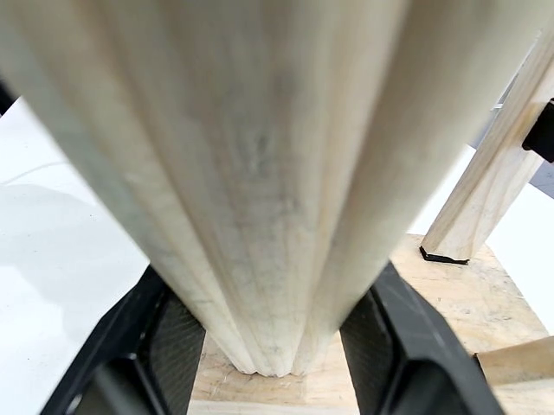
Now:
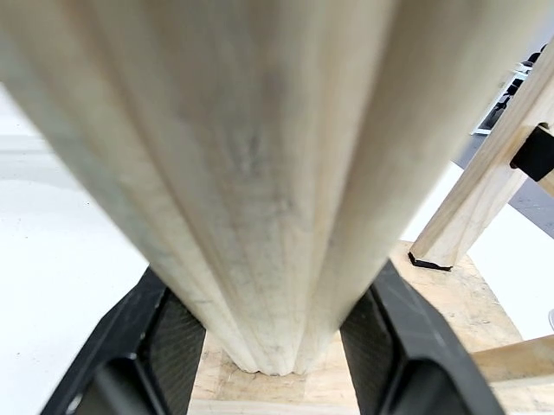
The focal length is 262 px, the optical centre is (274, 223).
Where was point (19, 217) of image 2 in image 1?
[30, 238]
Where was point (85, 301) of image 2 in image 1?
[89, 315]
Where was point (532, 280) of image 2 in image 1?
[540, 276]
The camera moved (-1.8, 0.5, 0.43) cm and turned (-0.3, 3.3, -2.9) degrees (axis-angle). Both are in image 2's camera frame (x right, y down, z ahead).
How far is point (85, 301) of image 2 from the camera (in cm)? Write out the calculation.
Same point in image 1: (89, 315)
Lens distortion: small
Without the rotation = (89, 315) rotated by (0.3, -3.3, 2.9) degrees = (61, 307)
Disparity in x = 61 - 85 = -24 px
Pixels from centre = 61 - 274 = -213 px
Depth = (focal length * move right - pixels from centre * move ahead) / disparity = (262 * (-1.8) - (-213) * 0.43) / (-24) = (-471.6 - (-91.59)) / (-24) = -380.01 / (-24) = 15.8 cm
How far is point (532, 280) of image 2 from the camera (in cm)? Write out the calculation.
Same point in image 1: (540, 276)
Lens distortion: small
Without the rotation = (540, 276) rotated by (0.3, -3.3, 2.9) degrees = (508, 284)
Disparity in x = 508 - 532 = -24 px
Pixels from centre = 508 - 274 = 234 px
Depth = (focal length * move right - pixels from centre * move ahead) / disparity = (262 * (-1.8) - 234 * 0.43) / (-24) = (-471.6 - 100.62) / (-24) = -572.22 / (-24) = 23.8 cm
